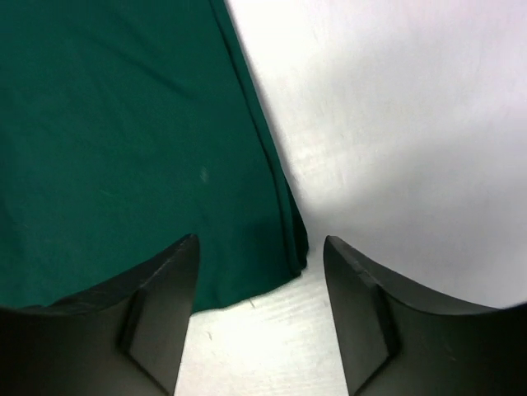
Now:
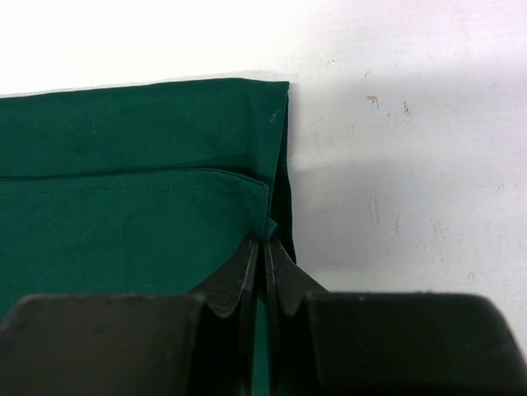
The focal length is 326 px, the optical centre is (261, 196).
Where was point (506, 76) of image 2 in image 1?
out of view
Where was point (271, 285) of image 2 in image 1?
on the gripper
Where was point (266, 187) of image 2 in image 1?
moved
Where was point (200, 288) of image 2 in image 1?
on the gripper
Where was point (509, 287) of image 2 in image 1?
out of view
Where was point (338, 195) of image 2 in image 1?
out of view
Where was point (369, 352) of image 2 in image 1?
on the gripper
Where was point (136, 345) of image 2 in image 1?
on the gripper
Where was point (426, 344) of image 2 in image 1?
on the gripper
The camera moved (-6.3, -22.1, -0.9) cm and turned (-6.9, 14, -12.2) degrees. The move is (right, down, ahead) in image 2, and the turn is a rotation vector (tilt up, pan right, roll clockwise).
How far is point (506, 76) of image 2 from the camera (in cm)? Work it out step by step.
In image 1: out of view, so can't triangulate
Depth by eye ≈ 14.9 cm
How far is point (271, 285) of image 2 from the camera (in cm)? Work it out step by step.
In image 1: it moves with the camera, so can't triangulate
Depth by eye ≈ 8.7 cm
